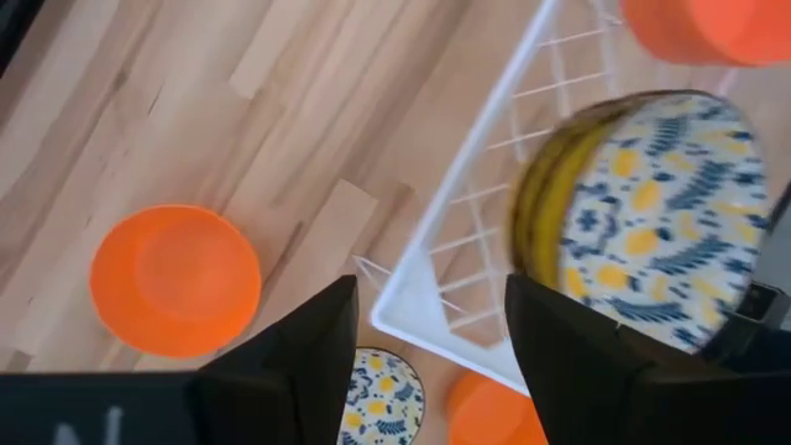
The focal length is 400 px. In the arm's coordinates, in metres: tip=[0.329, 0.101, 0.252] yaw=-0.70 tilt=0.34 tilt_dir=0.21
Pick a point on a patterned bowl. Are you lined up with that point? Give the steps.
Patterned bowl: pixel (665, 223)
Spot straight below the gripper: (349, 224)
Gap right in the image ≈ 0.144 m
Gap up in the image ≈ 0.013 m
Image right, in the arm's axes = (cos(yaw), sin(yaw)) = (cos(-0.70), sin(-0.70)) = (0.765, -0.644)
Image up, in the arm's axes = (-sin(yaw), cos(yaw)) = (0.644, 0.765)
Move = gap right * image right + gap up * image up = 0.144 * (0.765, -0.644) + 0.013 * (0.644, 0.765) = (0.119, -0.083) m
Goal = tip + move = (0.329, 0.101) + (0.119, -0.083) = (0.448, 0.018) m
Distance to move = sqrt(0.119^2 + (-0.083)^2) = 0.145 m
Lined up (within 0.02 m)? 0.145 >= 0.02, so no
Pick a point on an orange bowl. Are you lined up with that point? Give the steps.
Orange bowl: pixel (174, 267)
Spot straight below the gripper: (349, 224)
Gap right in the image ≈ -0.148 m
Gap up in the image ≈ -0.033 m
Image right, in the arm's axes = (cos(yaw), sin(yaw)) = (cos(-0.70), sin(-0.70)) = (0.765, -0.644)
Image up, in the arm's axes = (-sin(yaw), cos(yaw)) = (0.644, 0.765)
Move = gap right * image right + gap up * image up = -0.148 * (0.765, -0.644) + (-0.033) * (0.644, 0.765) = (-0.134, 0.070) m
Goal = tip + move = (0.329, 0.101) + (-0.134, 0.070) = (0.195, 0.171) m
Distance to move = sqrt((-0.134)^2 + 0.070^2) = 0.151 m
Lined up (within 0.02 m)? 0.151 >= 0.02, so no
